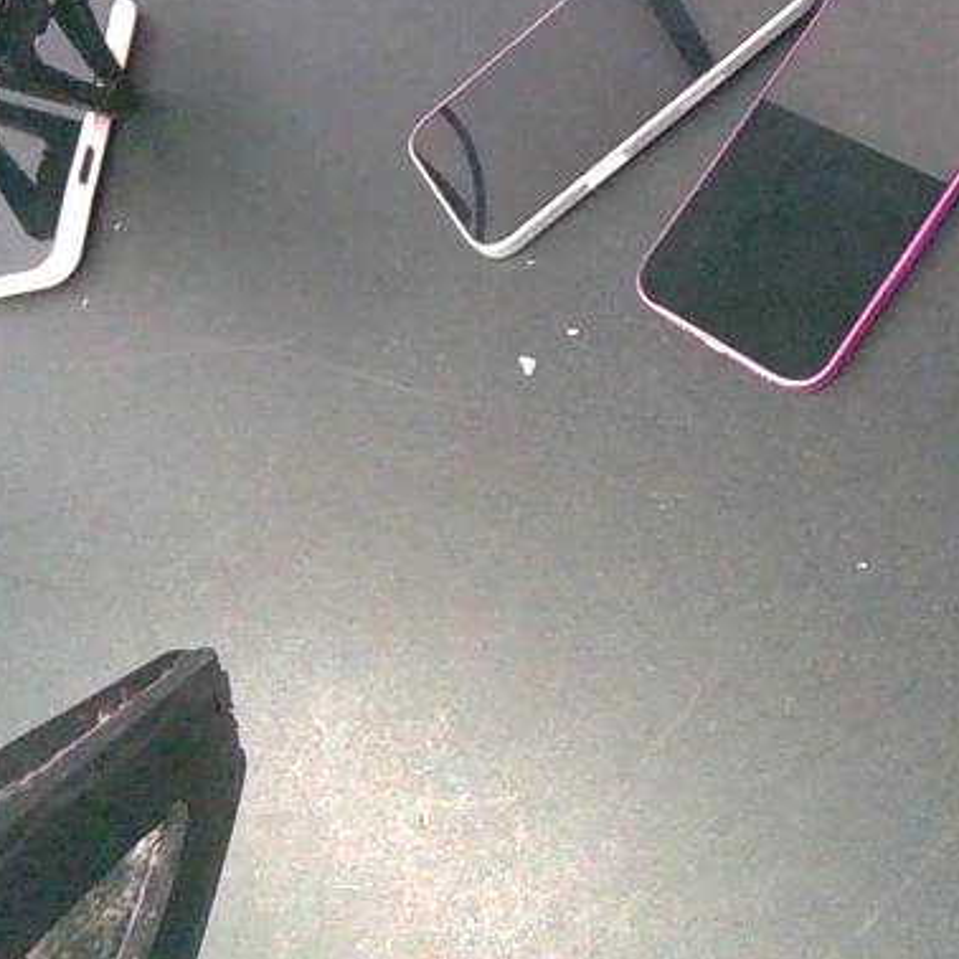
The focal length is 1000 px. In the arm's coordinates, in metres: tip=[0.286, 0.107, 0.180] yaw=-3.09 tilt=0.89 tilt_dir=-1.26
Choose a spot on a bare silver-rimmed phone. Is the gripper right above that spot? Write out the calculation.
Bare silver-rimmed phone: at (673, 16)
Where the gripper would land: (863, 746)
Gap right in the picture ≈ -0.043 m
Gap up in the picture ≈ 0.233 m
Picture right, in the arm's axes = (cos(yaw), sin(yaw)) = (cos(-3.09), sin(-3.09)) = (-0.999, -0.052)
Picture up, in the arm's axes = (-sin(yaw), cos(yaw)) = (0.052, -0.999)
Move = gap right * picture right + gap up * picture up = -0.043 * (-0.999, -0.052) + 0.233 * (0.052, -0.999) = (0.055, -0.231) m
New position = tip + move = (0.286, 0.107) + (0.055, -0.231) = (0.341, -0.124) m
Length of the move = sqrt(0.055^2 + (-0.231)^2) = 0.237 m
Lined up (within 0.02 m)? 0.237 >= 0.02, so no
